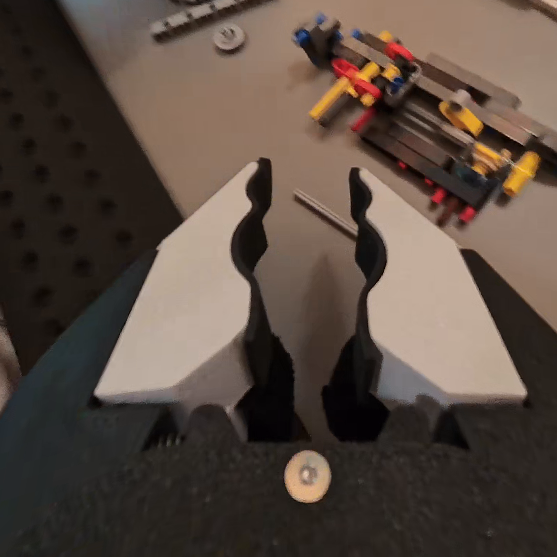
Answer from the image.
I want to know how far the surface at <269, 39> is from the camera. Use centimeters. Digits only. 22.1
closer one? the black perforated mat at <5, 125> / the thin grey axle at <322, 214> thin grey axle
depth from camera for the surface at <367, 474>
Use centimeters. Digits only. 5.4
